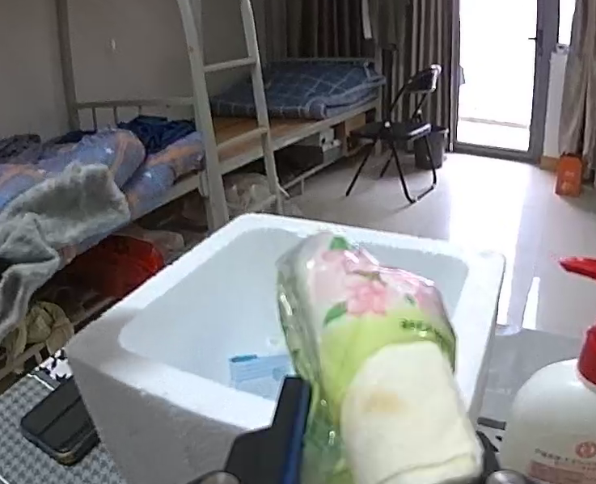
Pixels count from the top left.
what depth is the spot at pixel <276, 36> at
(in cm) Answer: 388.8 cm
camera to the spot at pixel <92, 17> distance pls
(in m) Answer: 2.440 m
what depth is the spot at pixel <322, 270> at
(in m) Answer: 0.120 m
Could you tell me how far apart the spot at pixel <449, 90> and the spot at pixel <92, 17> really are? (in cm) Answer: 251.7 cm
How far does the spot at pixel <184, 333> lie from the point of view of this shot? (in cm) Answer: 27.3 cm
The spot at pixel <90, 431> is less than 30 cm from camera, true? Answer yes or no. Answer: no
